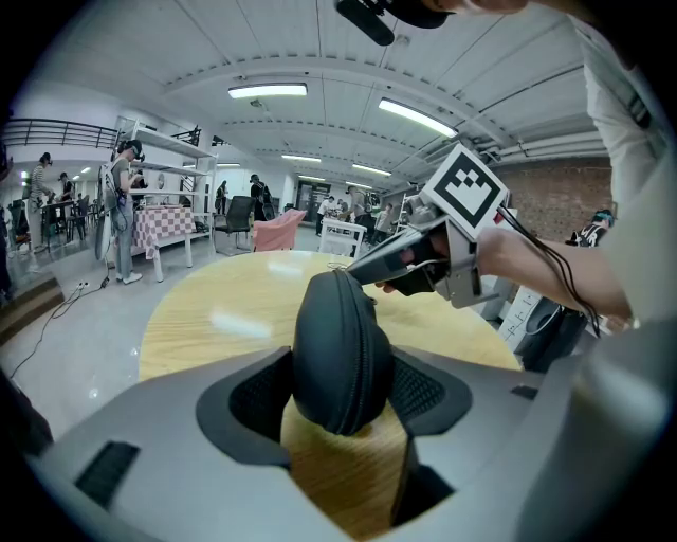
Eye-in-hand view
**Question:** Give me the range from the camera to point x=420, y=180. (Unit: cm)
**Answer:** About 458.9 centimeters.

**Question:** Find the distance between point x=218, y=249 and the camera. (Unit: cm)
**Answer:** Close to 252.7 centimeters.

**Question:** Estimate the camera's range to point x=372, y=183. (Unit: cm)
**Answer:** Somewhere near 499.5 centimeters.

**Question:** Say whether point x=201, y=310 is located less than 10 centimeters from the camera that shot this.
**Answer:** Nope.

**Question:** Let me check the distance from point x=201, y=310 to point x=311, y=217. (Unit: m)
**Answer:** Somewhere around 5.567 meters.

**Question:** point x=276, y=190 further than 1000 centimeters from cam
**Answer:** Nope.

